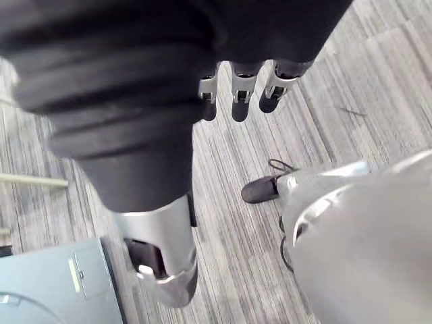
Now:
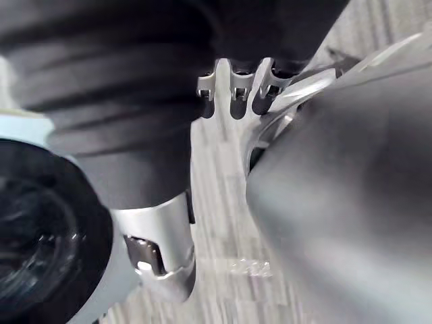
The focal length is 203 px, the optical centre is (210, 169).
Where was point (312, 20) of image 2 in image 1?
on the gripper
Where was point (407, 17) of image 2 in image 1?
[323, 140]
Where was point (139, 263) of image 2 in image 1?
on the gripper
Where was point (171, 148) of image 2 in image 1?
on the gripper
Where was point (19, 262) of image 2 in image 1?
out of view
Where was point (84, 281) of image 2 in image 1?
out of view
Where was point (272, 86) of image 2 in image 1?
on the gripper
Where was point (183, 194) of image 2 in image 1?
on the gripper
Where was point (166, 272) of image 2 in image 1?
on the gripper
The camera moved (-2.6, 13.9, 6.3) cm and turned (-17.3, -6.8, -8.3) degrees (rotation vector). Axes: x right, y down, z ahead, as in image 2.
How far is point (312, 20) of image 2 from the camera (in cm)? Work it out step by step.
Same point in image 1: it moves with the camera, so can't triangulate
Depth by eye ≈ 6.7 cm
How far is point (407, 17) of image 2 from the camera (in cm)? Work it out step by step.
Same point in image 1: (323, 140)
Lens distortion: too large to triangulate
Depth by eye ≈ 42.4 cm
